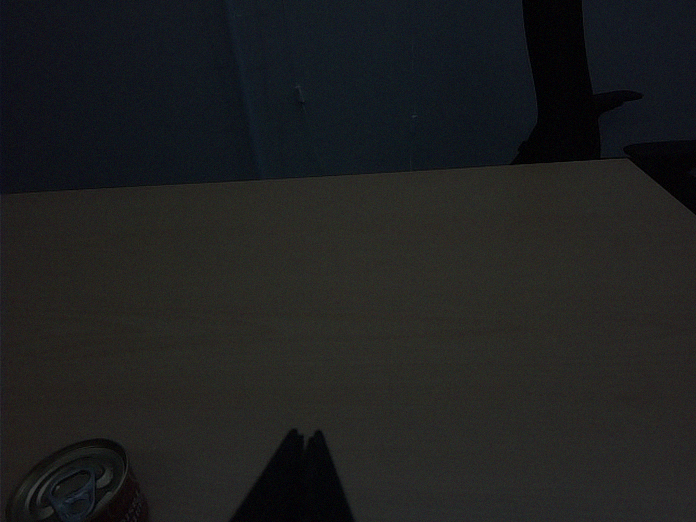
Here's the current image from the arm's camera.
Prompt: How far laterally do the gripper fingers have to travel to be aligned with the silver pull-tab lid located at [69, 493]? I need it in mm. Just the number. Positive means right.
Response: -129

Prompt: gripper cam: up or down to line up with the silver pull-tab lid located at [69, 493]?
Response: down

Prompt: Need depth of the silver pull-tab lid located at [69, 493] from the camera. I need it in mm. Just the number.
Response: 237

